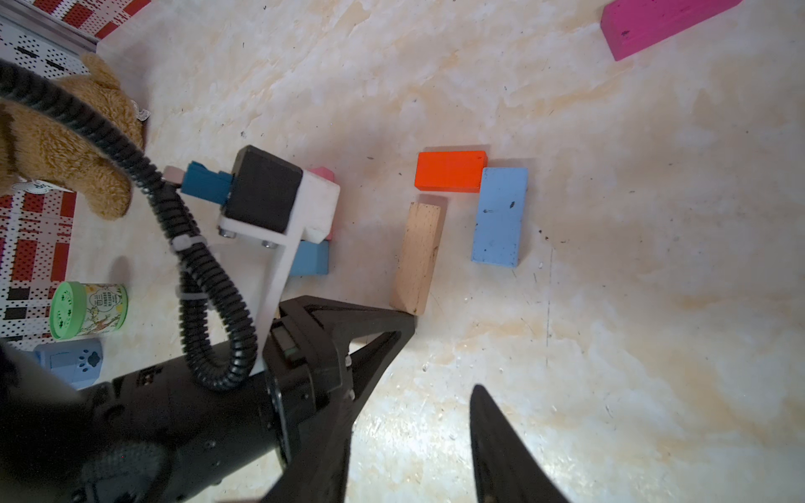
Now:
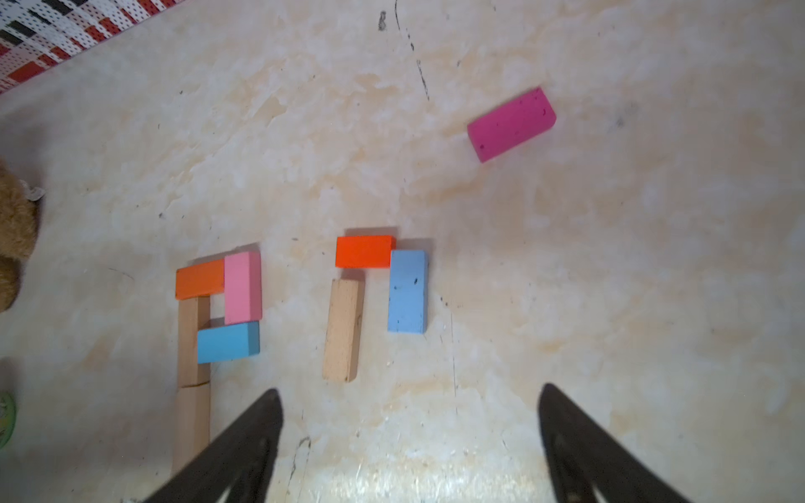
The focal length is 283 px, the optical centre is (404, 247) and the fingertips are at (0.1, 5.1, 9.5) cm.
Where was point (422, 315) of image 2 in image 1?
[517, 245]
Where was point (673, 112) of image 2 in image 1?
out of view
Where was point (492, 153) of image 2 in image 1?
[638, 44]
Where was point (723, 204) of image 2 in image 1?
out of view
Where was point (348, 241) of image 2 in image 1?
[431, 158]
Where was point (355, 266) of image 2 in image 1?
[437, 188]
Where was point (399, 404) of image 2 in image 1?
[475, 344]
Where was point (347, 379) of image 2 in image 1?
[417, 311]
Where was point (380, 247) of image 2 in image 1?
[469, 165]
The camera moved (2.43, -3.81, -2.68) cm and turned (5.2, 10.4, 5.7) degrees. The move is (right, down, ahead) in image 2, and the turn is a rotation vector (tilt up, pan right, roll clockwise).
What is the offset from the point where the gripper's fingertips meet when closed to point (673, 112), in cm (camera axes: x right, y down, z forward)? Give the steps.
Same point in image 1: out of view, so can't triangulate
Depth by eye ≈ 20.6 cm
Right of the camera ≈ 19.7 cm
Down from the camera ≈ -9.2 cm
Offset = (right, down, depth) − fingertips = (19.7, -9.2, 20.6) − (0.1, 5.1, 9.5) = (19.6, -14.3, 11.1) cm
Between the fingers? no
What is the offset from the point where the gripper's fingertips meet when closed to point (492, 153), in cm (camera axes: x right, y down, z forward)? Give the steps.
Same point in image 1: (638, 44)
Lens distortion: small
With the camera's turn undone = (638, 44) rotated by (-5.2, -10.4, -5.7) degrees = (536, 84)
Parallax in y = 84 − 153 = -69 px
Pixels from centre = 84 − 247 = -163 px
Depth = (focal length × move down − pixels from centre × move ahead) ÷ parallax = (283 × (-3.81) − (-163) × (-2.68)) ÷ (-69) = (-1078.23 − 436.84) ÷ (-69) = -1515.07 ÷ (-69) = 22.0 cm
Right of the camera ≈ 6.8 cm
Down from the camera ≈ -6.8 cm
Offset = (right, down, depth) − fingertips = (6.8, -6.8, 22.0) − (0.1, 5.1, 9.5) = (6.7, -11.9, 12.5) cm
Between the fingers? no
